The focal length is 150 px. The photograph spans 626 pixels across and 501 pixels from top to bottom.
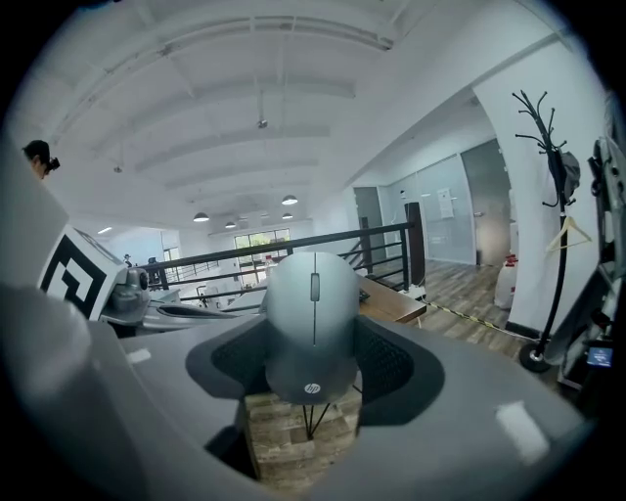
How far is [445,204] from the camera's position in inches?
106.14

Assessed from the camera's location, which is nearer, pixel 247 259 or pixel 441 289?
pixel 441 289

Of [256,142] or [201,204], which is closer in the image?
[256,142]

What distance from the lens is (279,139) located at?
3331 mm

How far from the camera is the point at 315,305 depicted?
0.084 m

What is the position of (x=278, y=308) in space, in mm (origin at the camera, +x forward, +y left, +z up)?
(88, 22, -40)

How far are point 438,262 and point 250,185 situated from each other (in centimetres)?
655.9

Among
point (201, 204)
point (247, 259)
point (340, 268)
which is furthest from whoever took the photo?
point (247, 259)

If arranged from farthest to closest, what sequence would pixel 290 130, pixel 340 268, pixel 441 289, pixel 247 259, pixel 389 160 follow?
1. pixel 247 259
2. pixel 389 160
3. pixel 290 130
4. pixel 441 289
5. pixel 340 268

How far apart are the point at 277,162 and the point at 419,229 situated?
14.494ft

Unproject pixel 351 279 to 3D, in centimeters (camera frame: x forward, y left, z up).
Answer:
(9.6, -2.6, -2.2)

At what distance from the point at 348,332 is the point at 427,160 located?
14.476ft

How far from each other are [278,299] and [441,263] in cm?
412.1

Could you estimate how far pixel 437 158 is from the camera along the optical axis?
2506 mm

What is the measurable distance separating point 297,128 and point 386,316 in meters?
4.135

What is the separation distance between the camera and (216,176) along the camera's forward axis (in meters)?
4.106

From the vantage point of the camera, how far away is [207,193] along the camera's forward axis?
4.788 metres

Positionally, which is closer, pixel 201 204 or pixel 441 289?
pixel 441 289

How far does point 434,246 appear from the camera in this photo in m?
3.180

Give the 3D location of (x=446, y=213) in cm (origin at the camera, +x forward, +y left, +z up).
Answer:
(272.1, -311.1, 74.7)

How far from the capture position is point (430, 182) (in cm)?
293.2

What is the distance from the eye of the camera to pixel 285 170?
4.851m

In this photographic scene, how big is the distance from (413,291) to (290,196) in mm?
4302
